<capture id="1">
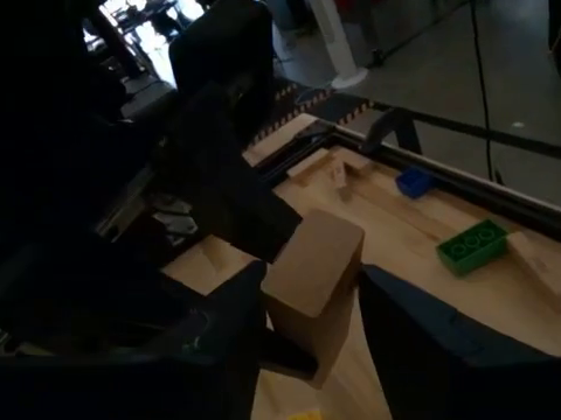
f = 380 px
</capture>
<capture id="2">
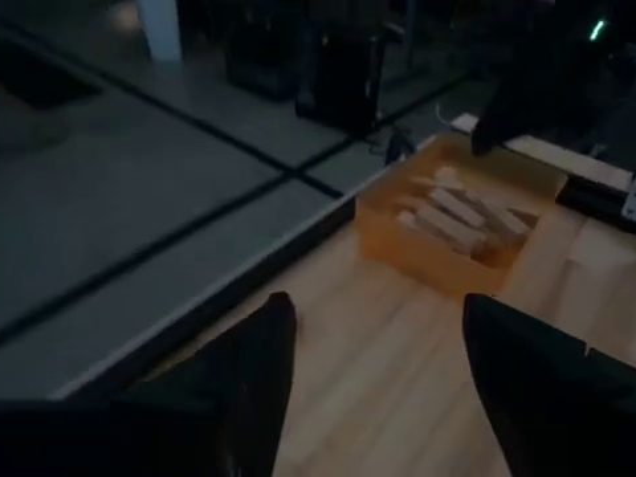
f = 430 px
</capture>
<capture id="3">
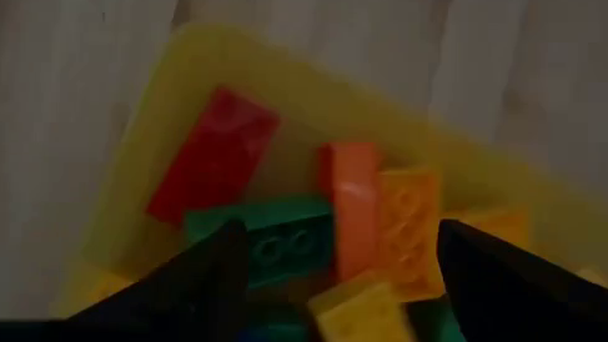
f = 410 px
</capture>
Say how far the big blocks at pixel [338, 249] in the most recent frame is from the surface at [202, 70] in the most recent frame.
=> 10.6 cm
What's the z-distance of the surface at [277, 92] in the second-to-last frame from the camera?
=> 274.1 cm
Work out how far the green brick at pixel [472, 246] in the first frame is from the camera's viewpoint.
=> 37.3 cm
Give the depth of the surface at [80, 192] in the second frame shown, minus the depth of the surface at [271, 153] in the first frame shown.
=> 127.9 cm
